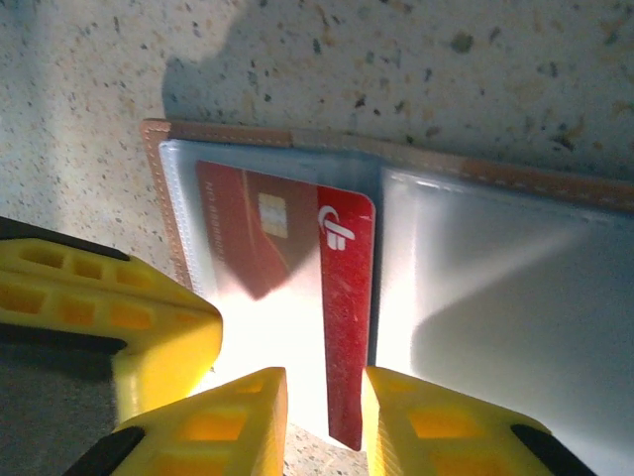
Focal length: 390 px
Could you figure out which of pixel column 602, row 163 and pixel column 108, row 86 is farther away?
A: pixel column 602, row 163
B: pixel column 108, row 86
Answer:
B
Which one is farther, camera-wise: pixel column 72, row 66 or pixel column 572, row 294?
A: pixel column 572, row 294
B: pixel column 72, row 66
Answer:
B
Tell me how far into the scene pixel column 285, row 388 sits, measured from the camera.
A: 15.0cm
B: 8.9cm
Answer:
B
Range to pixel column 539, row 328?
A: 8.0cm
B: 4.8cm
Answer:
A
How far are pixel column 539, row 328 and pixel column 72, row 66 from each other?
A: 16.9cm
B: 8.8cm
Answer:
A
How far off is pixel column 390, row 129 from whoever took this picture?
A: 8.2cm
B: 5.9cm
C: 11.5cm
D: 16.2cm
Answer:
A
